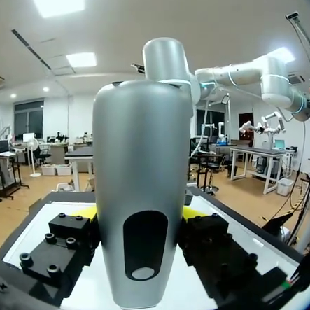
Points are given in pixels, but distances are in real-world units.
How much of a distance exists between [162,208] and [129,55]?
321.1 centimetres

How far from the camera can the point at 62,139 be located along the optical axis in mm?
3873

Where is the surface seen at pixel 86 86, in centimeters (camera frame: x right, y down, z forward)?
(-203.0, -210.4, 382.2)

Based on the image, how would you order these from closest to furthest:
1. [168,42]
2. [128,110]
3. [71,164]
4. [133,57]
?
[128,110], [168,42], [133,57], [71,164]

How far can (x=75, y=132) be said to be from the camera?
457.1cm

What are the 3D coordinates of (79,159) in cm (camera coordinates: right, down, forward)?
(-78.6, 5.4, 140.5)

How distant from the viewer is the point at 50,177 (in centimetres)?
287.1

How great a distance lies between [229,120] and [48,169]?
208.22 inches

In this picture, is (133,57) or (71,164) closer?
(133,57)

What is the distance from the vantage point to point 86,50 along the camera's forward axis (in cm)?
202.0

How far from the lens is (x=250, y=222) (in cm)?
34.2

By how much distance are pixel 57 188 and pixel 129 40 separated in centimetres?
267.1

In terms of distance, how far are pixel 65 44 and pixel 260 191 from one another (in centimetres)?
448.1

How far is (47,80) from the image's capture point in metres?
2.820

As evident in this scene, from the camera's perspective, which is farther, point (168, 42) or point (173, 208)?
point (168, 42)

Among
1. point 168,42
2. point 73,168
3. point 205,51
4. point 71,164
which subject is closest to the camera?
point 168,42

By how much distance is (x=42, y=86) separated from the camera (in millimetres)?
3138

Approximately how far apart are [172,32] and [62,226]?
261.7 centimetres

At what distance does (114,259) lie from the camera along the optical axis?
0.077 meters

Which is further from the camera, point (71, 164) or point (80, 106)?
point (80, 106)

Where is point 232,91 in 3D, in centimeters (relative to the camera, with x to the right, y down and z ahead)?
(278.9, -219.6, 435.6)

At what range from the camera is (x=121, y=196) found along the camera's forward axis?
70mm

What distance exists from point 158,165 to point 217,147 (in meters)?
4.454
